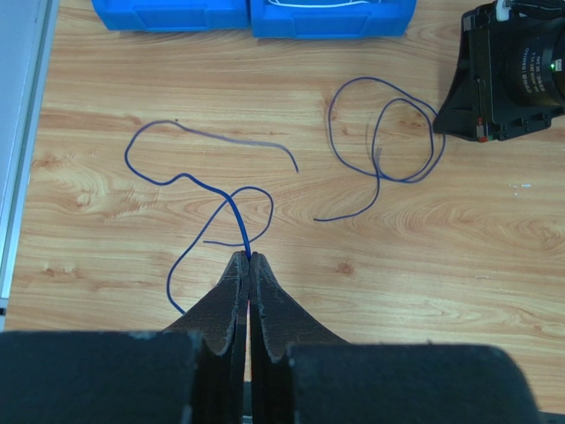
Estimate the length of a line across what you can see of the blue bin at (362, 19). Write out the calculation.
Real size ≈ 15.1 cm
Edge pixels: (251, 19), (411, 19)
Size in pixels = 411 - 251 = 160 px
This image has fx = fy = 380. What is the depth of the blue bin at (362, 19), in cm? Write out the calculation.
Distance from the camera = focal length · real size / size in pixels = 380 · 15.1 / 160 = 35.9 cm
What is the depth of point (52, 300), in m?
0.396
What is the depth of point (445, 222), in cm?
37.8
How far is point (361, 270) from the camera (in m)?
0.377
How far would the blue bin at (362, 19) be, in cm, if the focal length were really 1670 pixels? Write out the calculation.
Distance from the camera = focal length · real size / size in pixels = 1670 · 15.1 / 160 = 157.6 cm
